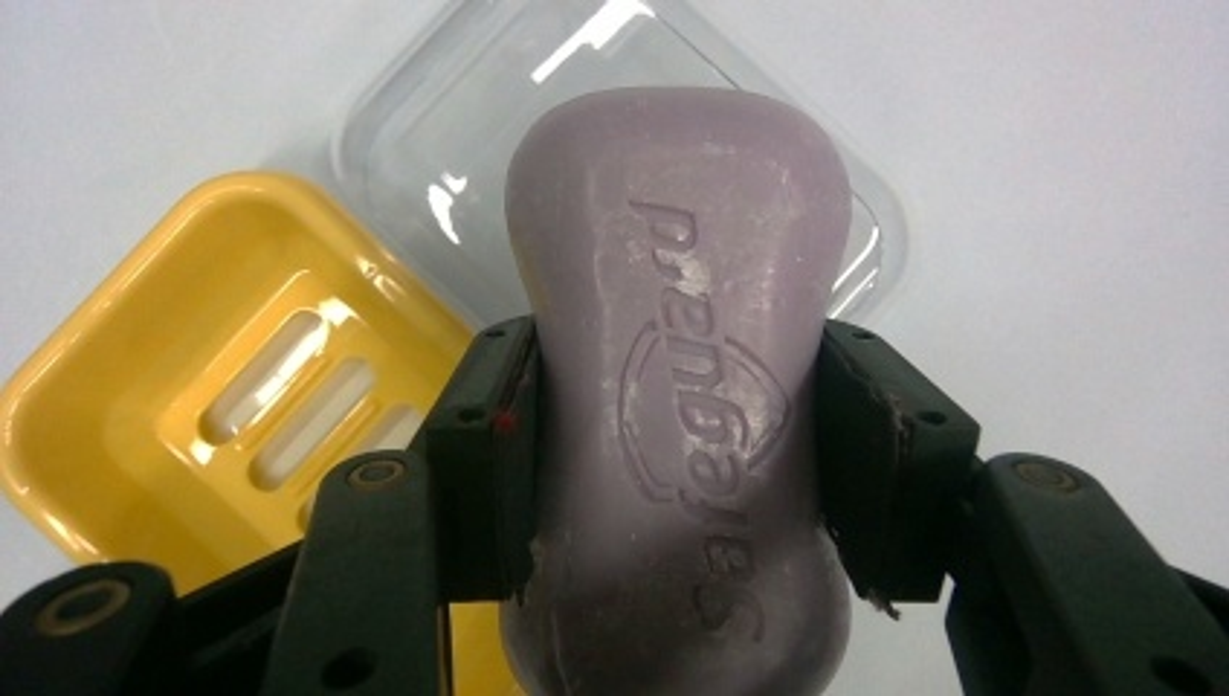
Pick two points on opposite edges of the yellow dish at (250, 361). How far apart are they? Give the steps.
Physical size ≈ 9.1 cm
Edge pixels: (70, 556), (372, 239)
Apparent size = sqrt((372 - 70)^2 + (556 - 239)^2) = 438 px
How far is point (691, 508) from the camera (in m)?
0.069
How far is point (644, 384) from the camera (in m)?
0.070
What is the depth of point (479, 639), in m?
0.163
